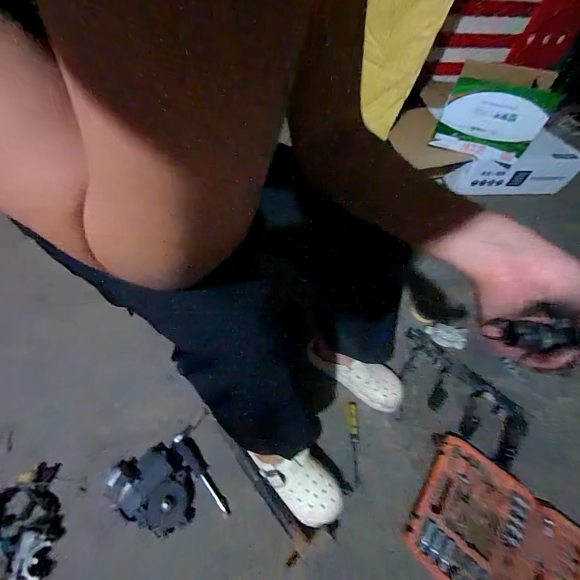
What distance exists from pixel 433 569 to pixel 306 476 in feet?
0.897

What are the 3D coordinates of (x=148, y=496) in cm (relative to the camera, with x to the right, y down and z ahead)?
(-27.2, 40.1, 50.3)

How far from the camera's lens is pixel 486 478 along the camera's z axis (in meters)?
0.563

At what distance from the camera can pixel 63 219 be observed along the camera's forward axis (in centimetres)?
16.2

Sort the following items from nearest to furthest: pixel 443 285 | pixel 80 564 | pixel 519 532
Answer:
pixel 80 564 < pixel 519 532 < pixel 443 285

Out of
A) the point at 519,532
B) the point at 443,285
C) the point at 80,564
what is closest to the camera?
the point at 80,564

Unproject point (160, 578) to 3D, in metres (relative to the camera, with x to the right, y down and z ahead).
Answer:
(-0.230, 0.515, 0.464)

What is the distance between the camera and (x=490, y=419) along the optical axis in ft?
2.098

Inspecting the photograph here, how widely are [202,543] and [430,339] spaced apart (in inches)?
28.12

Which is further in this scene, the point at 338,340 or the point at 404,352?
the point at 404,352

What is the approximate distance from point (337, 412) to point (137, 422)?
1.570ft

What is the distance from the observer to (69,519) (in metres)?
0.497

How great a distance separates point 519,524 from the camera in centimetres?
52.1

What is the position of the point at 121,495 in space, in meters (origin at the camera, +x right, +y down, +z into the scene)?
(-0.321, 0.395, 0.498)

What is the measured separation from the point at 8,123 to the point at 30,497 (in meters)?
0.715

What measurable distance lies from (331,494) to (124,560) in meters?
0.394

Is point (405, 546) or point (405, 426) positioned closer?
point (405, 546)

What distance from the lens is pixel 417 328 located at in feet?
2.542

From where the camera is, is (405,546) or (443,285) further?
(443,285)

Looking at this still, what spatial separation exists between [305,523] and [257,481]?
11.6 cm

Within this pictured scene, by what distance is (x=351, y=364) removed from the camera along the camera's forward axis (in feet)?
2.051

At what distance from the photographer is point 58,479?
53.4 cm

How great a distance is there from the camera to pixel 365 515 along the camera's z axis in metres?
0.532
